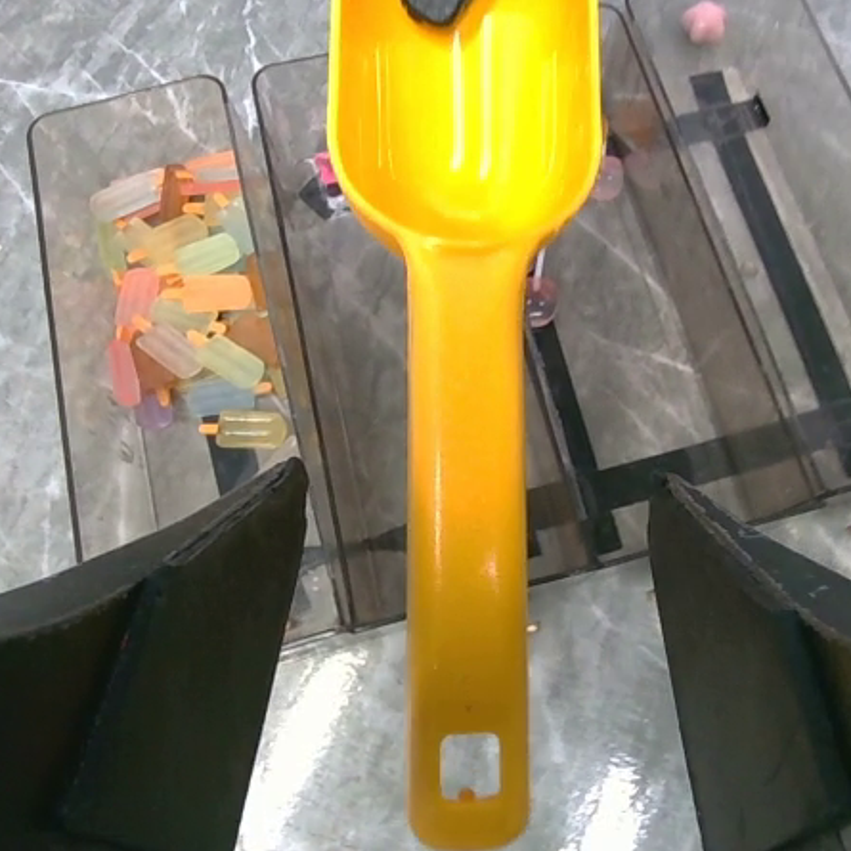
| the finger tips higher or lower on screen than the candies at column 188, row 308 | lower |
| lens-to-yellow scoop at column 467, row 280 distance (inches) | 5.7 |
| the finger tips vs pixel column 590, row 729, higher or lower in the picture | higher |
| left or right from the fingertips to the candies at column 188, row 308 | left |
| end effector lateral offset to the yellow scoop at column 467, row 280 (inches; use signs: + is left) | 0.1 |
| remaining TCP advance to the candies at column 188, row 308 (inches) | 5.8 |
